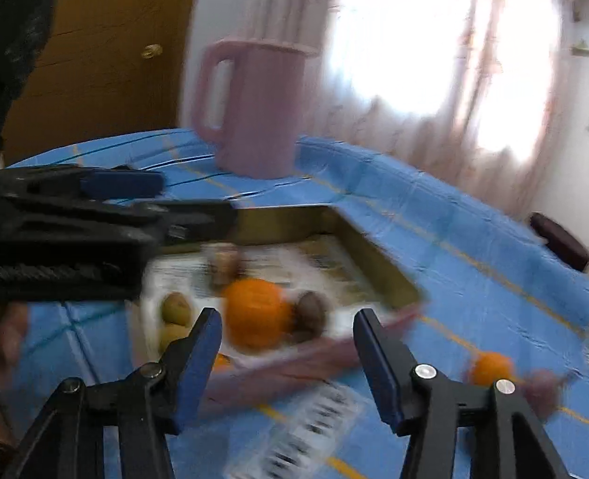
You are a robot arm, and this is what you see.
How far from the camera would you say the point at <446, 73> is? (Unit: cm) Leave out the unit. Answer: 107.0
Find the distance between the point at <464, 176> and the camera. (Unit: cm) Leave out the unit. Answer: 143.6
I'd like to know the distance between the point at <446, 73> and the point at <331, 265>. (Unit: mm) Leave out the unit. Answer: 1332
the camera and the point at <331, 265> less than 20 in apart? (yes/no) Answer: Yes.
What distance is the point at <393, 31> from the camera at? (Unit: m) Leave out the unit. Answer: 0.898
